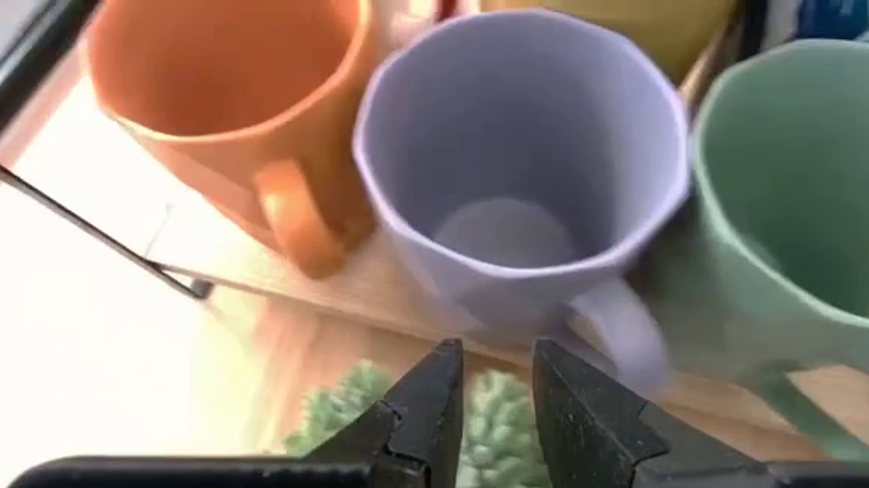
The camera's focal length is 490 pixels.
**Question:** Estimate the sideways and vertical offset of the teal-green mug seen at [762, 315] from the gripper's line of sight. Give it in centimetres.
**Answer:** Shift it 6.6 centimeters to the right and 0.4 centimeters up.

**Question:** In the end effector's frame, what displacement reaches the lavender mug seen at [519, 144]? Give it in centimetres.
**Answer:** Move the gripper 1.2 centimeters to the right, 3.9 centimeters up and 10.0 centimeters forward.

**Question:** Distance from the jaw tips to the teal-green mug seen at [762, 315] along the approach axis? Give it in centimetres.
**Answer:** Approx. 1.5 centimeters.

